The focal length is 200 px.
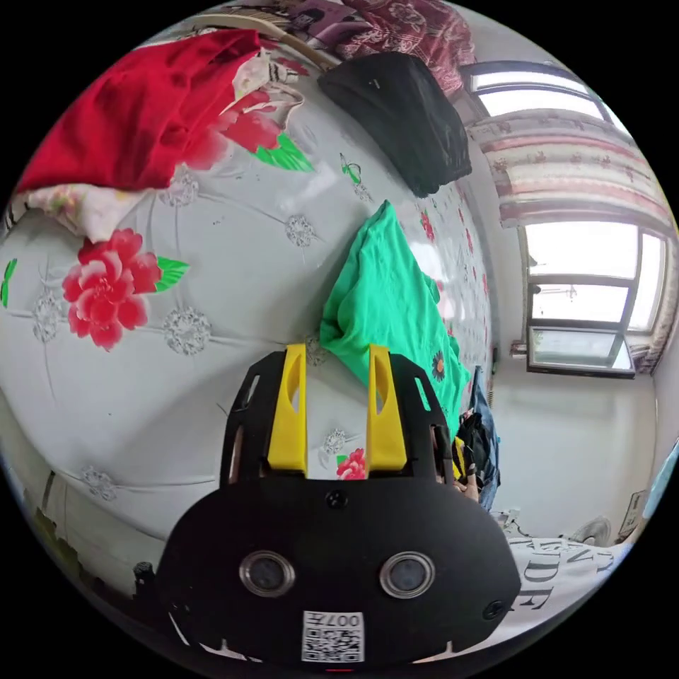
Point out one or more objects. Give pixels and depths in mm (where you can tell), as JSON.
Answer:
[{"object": "bed", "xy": [211, 395], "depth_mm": 109}, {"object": "black garment", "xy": [403, 120]}]

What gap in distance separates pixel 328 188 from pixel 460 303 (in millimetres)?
537

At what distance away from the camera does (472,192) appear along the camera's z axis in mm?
905

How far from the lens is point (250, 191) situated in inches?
4.59

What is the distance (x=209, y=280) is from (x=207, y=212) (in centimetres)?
5.0

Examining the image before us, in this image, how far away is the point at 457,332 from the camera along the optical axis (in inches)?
20.43

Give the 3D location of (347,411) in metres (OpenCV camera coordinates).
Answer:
(0.007, 0.069, 0.199)

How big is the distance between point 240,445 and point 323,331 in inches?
4.55

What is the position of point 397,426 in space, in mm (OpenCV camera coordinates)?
(22, 32, 73)

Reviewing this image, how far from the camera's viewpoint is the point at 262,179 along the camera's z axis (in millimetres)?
121

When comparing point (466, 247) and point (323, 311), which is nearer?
point (323, 311)

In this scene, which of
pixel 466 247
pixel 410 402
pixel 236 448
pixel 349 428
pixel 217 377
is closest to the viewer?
pixel 236 448

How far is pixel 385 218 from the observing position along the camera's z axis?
0.697 ft

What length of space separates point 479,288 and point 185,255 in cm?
119.0

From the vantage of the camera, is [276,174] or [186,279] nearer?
[186,279]

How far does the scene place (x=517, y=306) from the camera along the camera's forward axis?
1.308 m

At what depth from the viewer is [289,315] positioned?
0.151 m

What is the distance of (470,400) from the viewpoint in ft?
2.554
